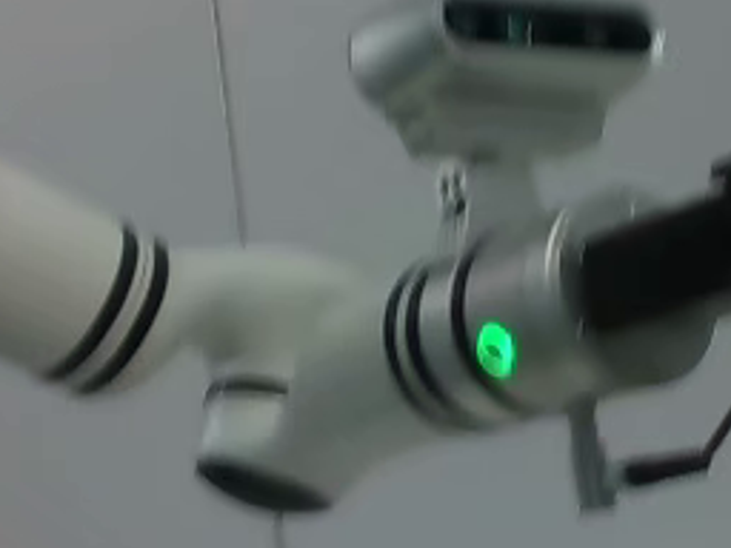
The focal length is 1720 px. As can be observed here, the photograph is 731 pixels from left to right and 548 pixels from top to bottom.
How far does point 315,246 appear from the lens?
38.14 inches

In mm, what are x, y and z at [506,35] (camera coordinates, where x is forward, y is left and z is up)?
(522, -43, 73)

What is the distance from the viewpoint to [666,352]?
1.568ft

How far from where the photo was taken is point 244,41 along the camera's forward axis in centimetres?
96.0

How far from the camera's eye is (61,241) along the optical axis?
1.937 feet

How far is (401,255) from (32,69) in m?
0.223

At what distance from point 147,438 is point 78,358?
0.364 meters

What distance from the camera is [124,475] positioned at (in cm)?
95.8

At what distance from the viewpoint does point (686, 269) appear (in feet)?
1.430

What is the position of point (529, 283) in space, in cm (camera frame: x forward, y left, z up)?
(49.6, -4.7, -0.3)

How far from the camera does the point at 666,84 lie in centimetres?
100.4

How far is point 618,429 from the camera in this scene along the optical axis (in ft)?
3.304

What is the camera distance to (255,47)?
3.152 ft

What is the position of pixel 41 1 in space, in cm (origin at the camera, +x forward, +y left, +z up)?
(94.0, 17.2, 14.6)

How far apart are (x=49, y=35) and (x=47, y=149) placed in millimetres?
61
